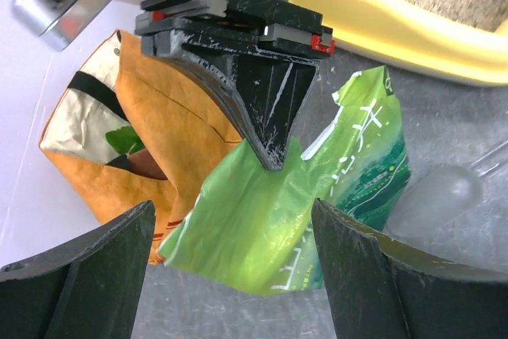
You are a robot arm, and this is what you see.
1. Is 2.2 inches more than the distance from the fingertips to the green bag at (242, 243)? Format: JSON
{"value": false}
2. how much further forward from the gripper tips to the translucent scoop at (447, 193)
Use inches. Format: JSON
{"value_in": 5}
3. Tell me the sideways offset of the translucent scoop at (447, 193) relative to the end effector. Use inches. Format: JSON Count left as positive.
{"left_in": -10}
